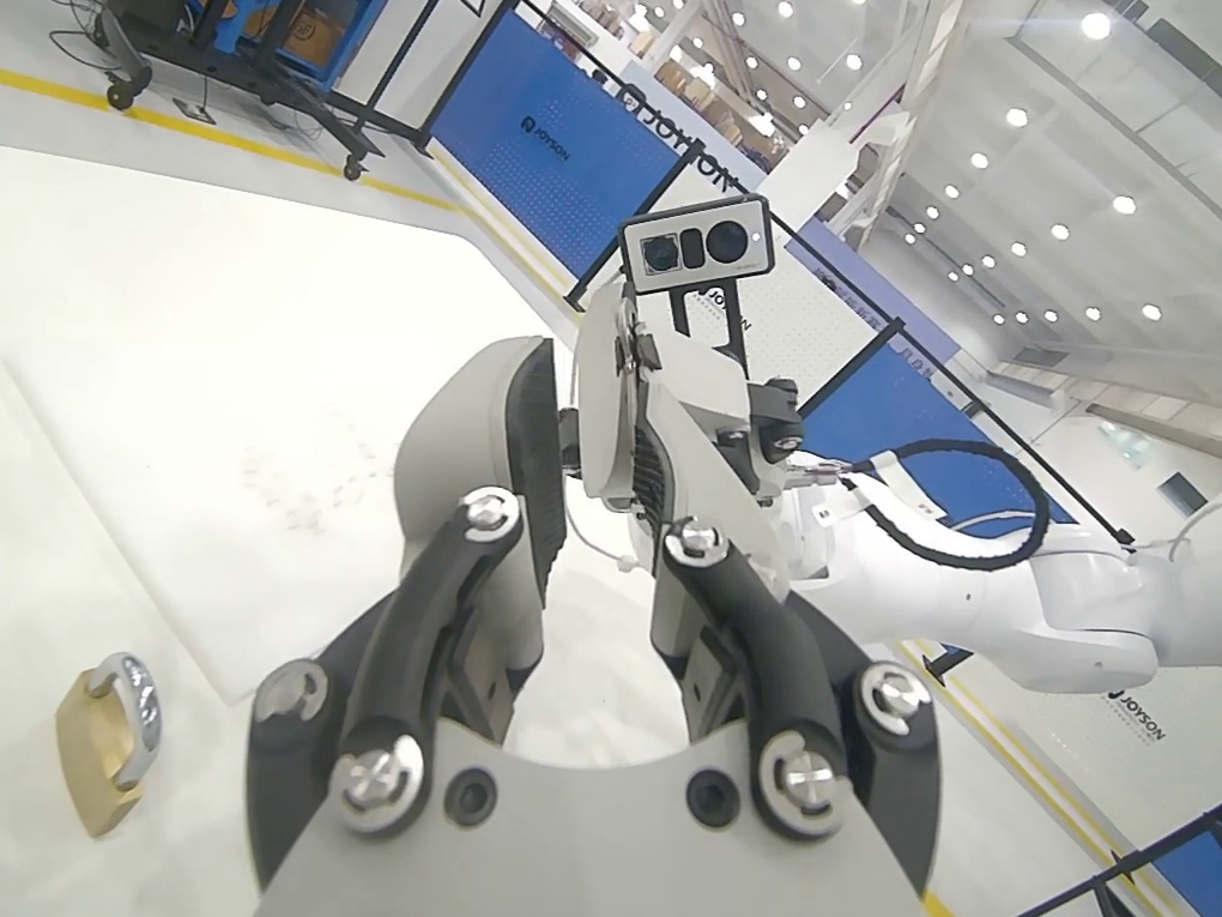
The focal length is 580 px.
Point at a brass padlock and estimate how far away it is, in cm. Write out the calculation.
Location: (110, 711)
Edge pixels: (100, 664), (122, 817)
Span in pixels = √((122 − 100)² + (817 − 664)²) = 155 px
True span ≈ 4.8 cm
Distance from the camera = focal length × true span / span in pixels = 580 × 4.8 / 155 = 18.0 cm
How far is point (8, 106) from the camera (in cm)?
138.0
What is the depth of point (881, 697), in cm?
7.4
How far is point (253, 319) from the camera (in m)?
0.40
